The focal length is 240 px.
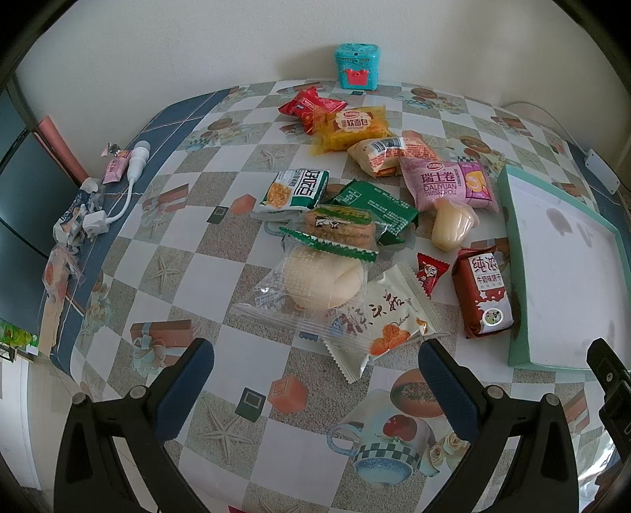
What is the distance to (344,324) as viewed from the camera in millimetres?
169

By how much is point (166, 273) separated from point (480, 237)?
1.117ft

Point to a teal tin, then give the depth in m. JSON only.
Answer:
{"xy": [357, 65], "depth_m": 0.310}

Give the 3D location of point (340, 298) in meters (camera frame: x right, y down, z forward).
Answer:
(0.018, 0.018, 0.160)

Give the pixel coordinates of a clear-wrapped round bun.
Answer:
(315, 284)

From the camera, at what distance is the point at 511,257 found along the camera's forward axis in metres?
0.186

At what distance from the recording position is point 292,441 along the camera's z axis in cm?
15.0

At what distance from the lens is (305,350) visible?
0.605 feet

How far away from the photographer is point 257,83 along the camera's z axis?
42.7 cm

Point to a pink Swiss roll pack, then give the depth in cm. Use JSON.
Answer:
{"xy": [447, 185], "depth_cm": 19.8}

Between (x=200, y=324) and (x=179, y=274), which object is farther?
(x=179, y=274)

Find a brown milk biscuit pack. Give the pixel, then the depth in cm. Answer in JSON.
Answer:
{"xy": [483, 290], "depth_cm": 15.9}

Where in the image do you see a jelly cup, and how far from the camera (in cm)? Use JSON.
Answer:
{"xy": [451, 227], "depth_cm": 18.2}

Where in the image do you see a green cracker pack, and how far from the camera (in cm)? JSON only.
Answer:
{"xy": [339, 227], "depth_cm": 15.3}

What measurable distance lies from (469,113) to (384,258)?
0.371 meters

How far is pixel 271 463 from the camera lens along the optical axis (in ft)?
0.469

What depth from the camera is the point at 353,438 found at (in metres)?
0.147

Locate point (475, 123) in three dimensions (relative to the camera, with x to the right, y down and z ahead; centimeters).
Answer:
(27.9, -25.7, 29.2)

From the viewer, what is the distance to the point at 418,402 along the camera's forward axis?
0.504ft

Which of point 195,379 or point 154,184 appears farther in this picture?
point 154,184

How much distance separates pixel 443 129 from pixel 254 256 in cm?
33.1

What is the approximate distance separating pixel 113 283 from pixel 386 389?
34.4 centimetres
